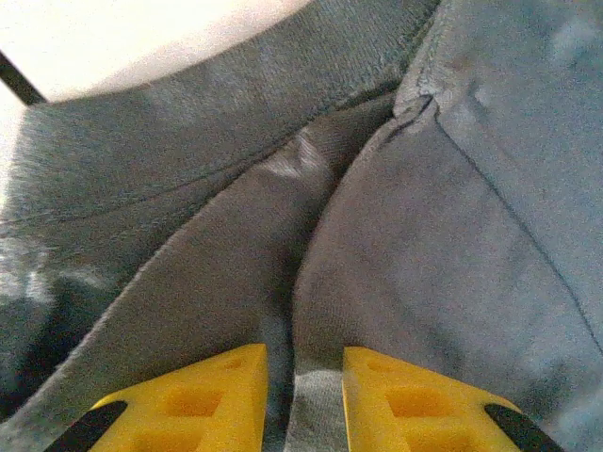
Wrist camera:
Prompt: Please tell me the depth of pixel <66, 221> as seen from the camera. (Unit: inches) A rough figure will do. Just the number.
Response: 3

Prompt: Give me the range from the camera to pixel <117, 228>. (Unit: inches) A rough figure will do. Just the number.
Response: 3

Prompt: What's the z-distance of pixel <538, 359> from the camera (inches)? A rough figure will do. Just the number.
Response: 6

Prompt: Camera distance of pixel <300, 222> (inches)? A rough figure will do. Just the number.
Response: 4

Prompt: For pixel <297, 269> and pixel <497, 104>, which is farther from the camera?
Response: pixel <497, 104>

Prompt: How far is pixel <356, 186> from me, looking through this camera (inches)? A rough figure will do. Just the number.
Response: 4

